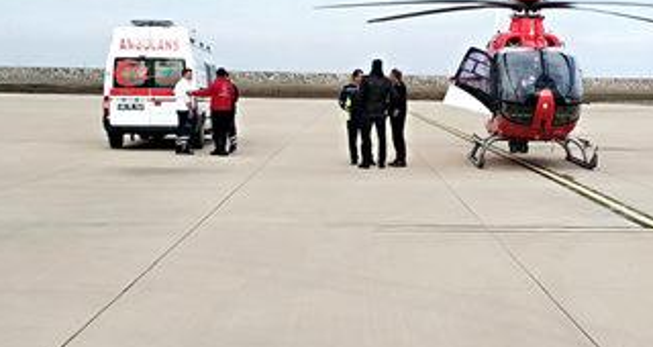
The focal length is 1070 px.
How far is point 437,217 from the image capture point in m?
12.1

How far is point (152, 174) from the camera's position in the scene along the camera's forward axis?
56.3ft

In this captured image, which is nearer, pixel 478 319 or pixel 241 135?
pixel 478 319

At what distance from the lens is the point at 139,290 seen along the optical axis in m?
7.98

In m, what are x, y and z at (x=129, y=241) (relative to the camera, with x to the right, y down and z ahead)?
(-1.82, 0.64, 10.30)

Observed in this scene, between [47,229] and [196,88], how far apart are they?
1108 cm

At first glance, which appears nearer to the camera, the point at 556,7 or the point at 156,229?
the point at 156,229

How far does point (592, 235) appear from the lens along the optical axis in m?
10.7

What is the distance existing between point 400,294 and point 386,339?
1347mm

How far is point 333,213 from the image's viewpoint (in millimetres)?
12453

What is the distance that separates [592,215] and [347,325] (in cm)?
625

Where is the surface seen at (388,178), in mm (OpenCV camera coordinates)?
(984, 81, 16921)

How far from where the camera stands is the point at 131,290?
798cm

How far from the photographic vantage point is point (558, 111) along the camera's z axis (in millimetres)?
18047

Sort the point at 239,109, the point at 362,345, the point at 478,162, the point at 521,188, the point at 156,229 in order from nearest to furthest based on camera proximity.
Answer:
1. the point at 362,345
2. the point at 156,229
3. the point at 521,188
4. the point at 478,162
5. the point at 239,109

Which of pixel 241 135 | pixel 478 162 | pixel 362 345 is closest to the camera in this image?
pixel 362 345

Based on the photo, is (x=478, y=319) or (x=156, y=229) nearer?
(x=478, y=319)

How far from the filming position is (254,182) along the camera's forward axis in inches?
631

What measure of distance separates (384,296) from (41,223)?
5046 millimetres

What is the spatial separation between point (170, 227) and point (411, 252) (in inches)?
110

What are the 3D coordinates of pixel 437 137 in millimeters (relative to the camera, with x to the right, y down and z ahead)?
(3011, -966, 28925)

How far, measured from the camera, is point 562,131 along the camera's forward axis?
1848cm

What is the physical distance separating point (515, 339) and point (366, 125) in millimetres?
12516
